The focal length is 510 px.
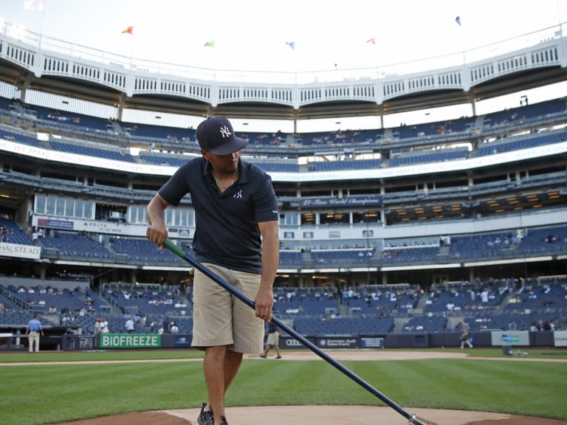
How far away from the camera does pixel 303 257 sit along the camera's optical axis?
2066 inches

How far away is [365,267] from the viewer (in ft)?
165

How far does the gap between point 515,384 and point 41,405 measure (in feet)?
30.3

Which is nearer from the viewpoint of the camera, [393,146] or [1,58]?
[1,58]

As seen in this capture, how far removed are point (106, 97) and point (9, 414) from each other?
171 ft

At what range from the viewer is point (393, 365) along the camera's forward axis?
17.8 meters

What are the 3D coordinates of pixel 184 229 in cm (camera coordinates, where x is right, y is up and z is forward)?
(-1019, -179, 5214)

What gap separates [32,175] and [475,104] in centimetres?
4657

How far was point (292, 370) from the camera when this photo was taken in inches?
610

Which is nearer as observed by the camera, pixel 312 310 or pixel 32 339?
pixel 32 339

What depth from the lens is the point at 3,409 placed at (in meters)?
6.79

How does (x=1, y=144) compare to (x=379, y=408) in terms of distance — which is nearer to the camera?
(x=379, y=408)

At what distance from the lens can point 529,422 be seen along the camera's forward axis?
253 inches

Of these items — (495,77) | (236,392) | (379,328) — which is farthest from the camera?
(495,77)

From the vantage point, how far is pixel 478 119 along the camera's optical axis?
182ft

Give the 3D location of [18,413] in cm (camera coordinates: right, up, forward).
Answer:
(-347, -263, 654)

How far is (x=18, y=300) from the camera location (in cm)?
3621

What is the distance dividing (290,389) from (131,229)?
141ft

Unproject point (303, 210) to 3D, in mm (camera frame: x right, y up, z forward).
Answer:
(2234, 202, 56351)

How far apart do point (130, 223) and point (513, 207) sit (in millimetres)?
38903

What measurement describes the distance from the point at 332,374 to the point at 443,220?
4134 centimetres

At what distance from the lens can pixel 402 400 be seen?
850 centimetres

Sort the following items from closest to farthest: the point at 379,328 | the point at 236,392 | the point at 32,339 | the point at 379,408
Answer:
the point at 379,408 < the point at 236,392 < the point at 32,339 < the point at 379,328
